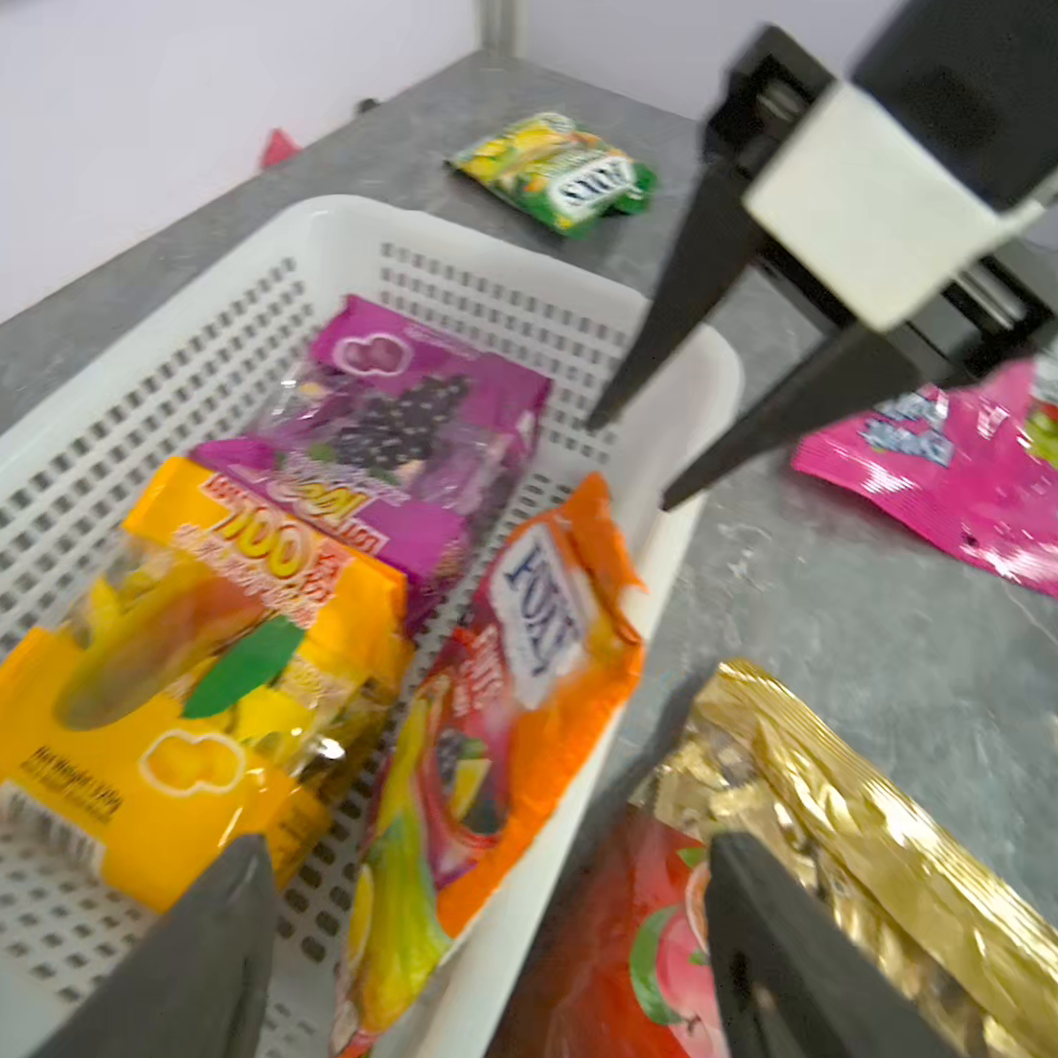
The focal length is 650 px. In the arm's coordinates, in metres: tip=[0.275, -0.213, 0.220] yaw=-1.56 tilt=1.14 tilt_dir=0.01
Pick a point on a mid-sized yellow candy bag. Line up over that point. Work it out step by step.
Mid-sized yellow candy bag: pixel (162, 726)
Where the gripper would land: (482, 949)
Offset right in the picture ≈ -0.117 m
Offset up in the picture ≈ 0.067 m
Picture right, in the arm's axes = (cos(yaw), sin(yaw)) = (cos(-1.56), sin(-1.56)) = (0.011, -1.000)
Picture up, in the arm's axes = (-sin(yaw), cos(yaw)) = (1.000, 0.011)
Move = offset right · picture right + offset up · picture up = -0.117 · (0.011, -1.000) + 0.067 · (1.000, 0.011) = (0.066, 0.118) m
Goal = tip + move = (0.275, -0.213) + (0.066, 0.118) = (0.341, -0.095) m
Length of the move = √(0.066² + 0.118²) = 0.135 m
Lined up before moving (within 0.02 m)? 0.135 ≥ 0.02, so no
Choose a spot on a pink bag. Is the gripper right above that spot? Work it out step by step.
Pink bag: pixel (1031, 471)
Where the gripper would land: (482, 949)
Offset right in the picture ≈ 0.331 m
Offset up in the picture ≈ 0.232 m
Picture right, in the arm's axes = (cos(yaw), sin(yaw)) = (cos(-1.56), sin(-1.56)) = (0.011, -1.000)
Picture up, in the arm's axes = (-sin(yaw), cos(yaw)) = (1.000, 0.011)
Move = offset right · picture right + offset up · picture up = 0.331 · (0.011, -1.000) + 0.232 · (1.000, 0.011) = (0.236, -0.328) m
Goal = tip + move = (0.275, -0.213) + (0.236, -0.328) = (0.511, -0.541) m
Length of the move = √(0.236² + (-0.328)²) = 0.404 m
Lined up (within 0.02 m)? 0.404 ≥ 0.02, so no
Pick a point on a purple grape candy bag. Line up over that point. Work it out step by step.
Purple grape candy bag: pixel (392, 443)
Where the gripper would land: (482, 949)
Offset right in the picture ≈ -0.044 m
Offset up in the picture ≈ 0.204 m
Picture right, in the arm's axes = (cos(yaw), sin(yaw)) = (cos(-1.56), sin(-1.56)) = (0.011, -1.000)
Picture up, in the arm's axes = (-sin(yaw), cos(yaw)) = (1.000, 0.011)
Move = offset right · picture right + offset up · picture up = -0.044 · (0.011, -1.000) + 0.204 · (1.000, 0.011) = (0.204, 0.046) m
Goal = tip + move = (0.275, -0.213) + (0.204, 0.046) = (0.479, -0.167) m
Length of the move = √(0.204² + 0.046²) = 0.209 m
Lined up before moving (within 0.02 m)? 0.209 ≥ 0.02, so no
